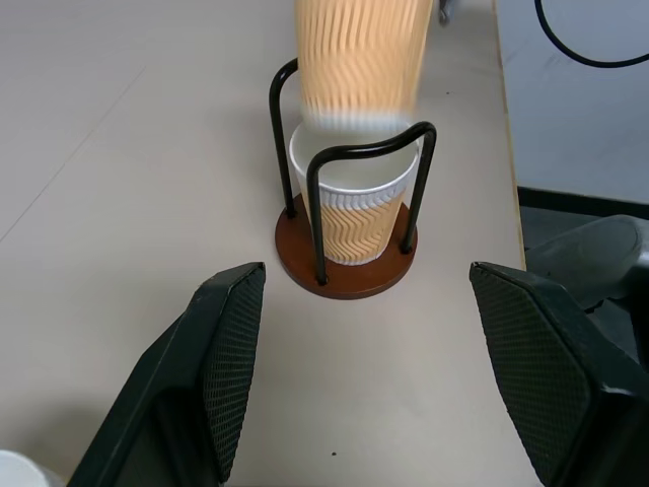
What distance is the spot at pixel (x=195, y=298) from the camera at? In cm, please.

7.7 cm or so.

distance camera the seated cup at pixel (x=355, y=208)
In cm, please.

Approximately 21.6 cm.

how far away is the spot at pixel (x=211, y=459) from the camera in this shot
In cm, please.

Close to 6.7 cm.

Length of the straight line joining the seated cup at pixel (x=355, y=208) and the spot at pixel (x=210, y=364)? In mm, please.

Around 160 mm.

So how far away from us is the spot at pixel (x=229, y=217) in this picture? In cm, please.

31.8 cm, roughly.

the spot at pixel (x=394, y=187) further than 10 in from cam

No

